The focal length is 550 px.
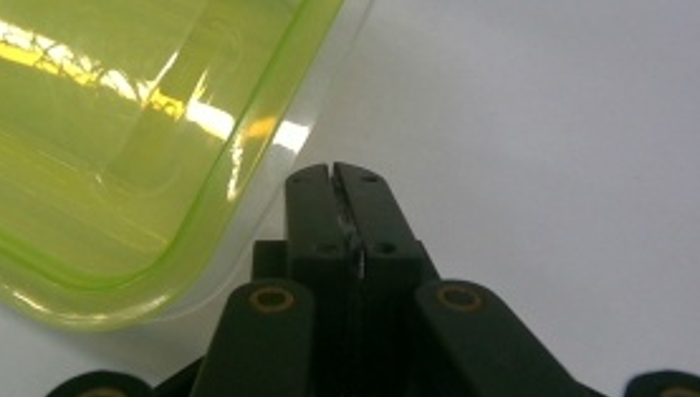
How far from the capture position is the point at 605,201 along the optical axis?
0.507 ft

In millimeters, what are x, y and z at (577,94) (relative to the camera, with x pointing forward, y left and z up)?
(159, -62, 29)

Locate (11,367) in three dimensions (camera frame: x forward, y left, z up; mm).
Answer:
(134, 88, -44)

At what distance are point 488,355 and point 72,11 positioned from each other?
15.3 cm

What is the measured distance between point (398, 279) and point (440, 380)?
1.8 cm

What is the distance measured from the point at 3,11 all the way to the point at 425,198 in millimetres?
137

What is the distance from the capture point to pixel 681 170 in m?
0.16

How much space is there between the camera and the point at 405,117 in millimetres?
154

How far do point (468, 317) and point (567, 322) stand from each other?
8.9cm

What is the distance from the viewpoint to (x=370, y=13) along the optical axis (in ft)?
0.52

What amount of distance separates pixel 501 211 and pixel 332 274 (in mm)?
83

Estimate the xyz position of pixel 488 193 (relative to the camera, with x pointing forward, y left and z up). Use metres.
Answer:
(0.152, -0.036, 0.002)

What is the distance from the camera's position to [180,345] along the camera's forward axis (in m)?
0.13

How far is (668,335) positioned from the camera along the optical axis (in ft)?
0.49

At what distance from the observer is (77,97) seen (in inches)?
5.96

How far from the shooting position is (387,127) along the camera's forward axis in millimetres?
153

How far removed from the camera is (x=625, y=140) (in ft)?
0.52
